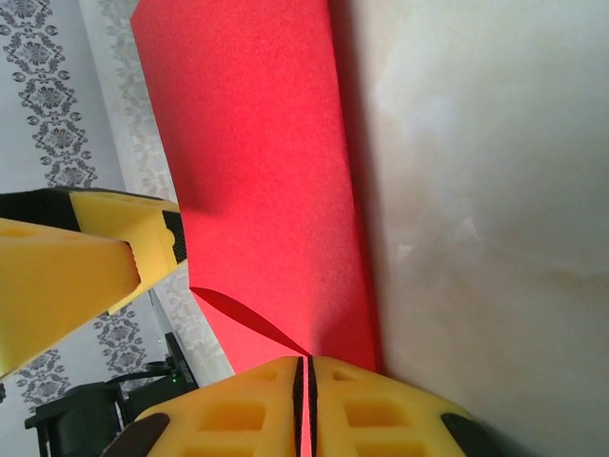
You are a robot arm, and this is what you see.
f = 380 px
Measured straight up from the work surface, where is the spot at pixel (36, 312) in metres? Its height is 0.064 meters.
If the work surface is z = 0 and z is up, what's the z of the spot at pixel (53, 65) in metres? It's 0.050 meters up.
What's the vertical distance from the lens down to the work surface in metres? It's 0.044 meters up.
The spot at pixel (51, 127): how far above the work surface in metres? It's 0.076 meters up.
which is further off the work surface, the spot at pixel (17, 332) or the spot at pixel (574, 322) The spot at pixel (17, 332) is higher.
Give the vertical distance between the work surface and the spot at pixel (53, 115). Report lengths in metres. Its height is 0.068 meters.
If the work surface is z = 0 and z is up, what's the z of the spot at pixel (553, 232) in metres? It's 0.000 meters up.
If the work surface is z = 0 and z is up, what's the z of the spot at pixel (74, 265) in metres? Its height is 0.054 meters.
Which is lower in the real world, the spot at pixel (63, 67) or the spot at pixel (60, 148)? It's the spot at pixel (63, 67).
